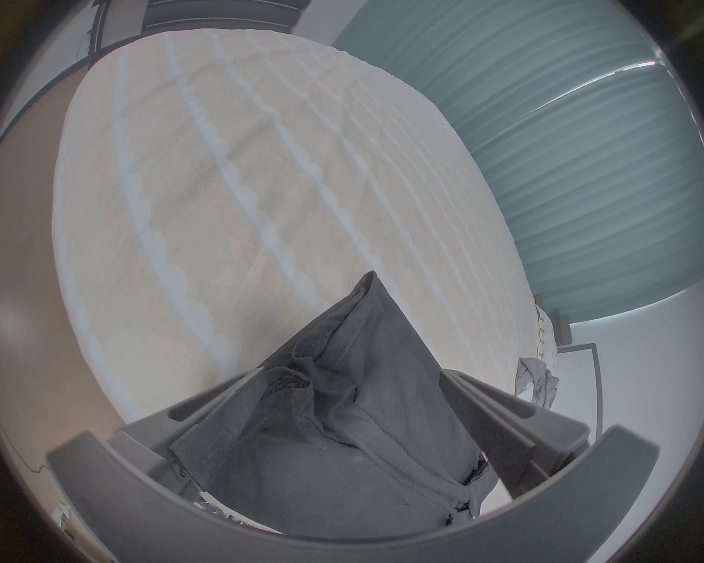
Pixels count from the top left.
The 3D distance between the point at <246, 225> and the point at <273, 319> comes to 7.4 centimeters.
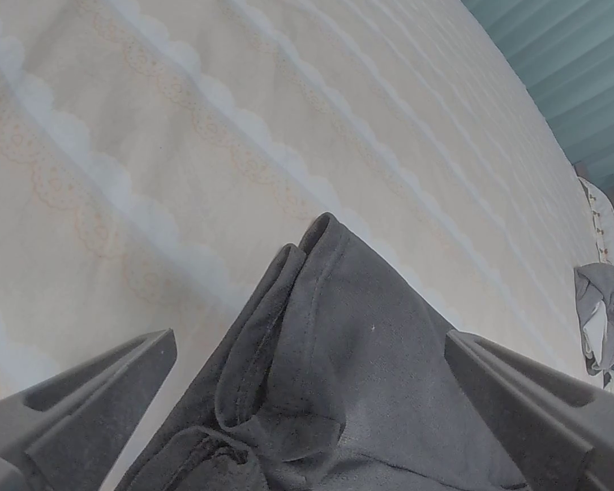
The 3D distance between the point at <312, 232> and the point at <201, 130> comes to 8.0 centimeters.
